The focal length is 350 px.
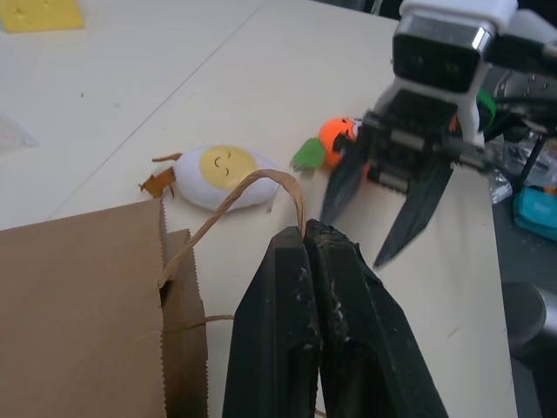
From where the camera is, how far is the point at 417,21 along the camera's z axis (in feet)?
0.509

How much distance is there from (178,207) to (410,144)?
0.205 m

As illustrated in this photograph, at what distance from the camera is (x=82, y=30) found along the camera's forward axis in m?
0.484

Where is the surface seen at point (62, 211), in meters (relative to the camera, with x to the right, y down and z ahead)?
(-0.190, 0.001, 0.296)

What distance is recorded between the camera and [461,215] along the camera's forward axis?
0.348 m

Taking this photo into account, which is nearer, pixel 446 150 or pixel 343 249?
pixel 343 249

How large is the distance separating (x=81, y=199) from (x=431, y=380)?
0.324 metres

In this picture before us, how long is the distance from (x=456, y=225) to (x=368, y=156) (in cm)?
18.0

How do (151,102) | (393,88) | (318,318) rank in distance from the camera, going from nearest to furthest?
(318,318) → (393,88) → (151,102)

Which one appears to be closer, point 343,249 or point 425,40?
point 343,249

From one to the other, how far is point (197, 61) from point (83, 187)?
0.251 meters

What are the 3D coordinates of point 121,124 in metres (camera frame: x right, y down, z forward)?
(-0.173, -0.094, 0.372)

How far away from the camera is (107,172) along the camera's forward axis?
12.89 inches

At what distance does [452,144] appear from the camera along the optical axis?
0.606ft

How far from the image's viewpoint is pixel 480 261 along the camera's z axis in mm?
318

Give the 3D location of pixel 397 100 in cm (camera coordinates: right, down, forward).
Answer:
(6.8, -6.4, 19.9)

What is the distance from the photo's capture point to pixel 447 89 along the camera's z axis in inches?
6.89

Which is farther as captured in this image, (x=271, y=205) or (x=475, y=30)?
(x=271, y=205)

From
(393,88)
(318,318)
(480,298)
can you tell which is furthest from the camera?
(480,298)

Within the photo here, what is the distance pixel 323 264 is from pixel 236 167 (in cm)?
22.5

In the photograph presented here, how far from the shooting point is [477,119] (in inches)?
7.94

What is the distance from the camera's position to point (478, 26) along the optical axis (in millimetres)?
147
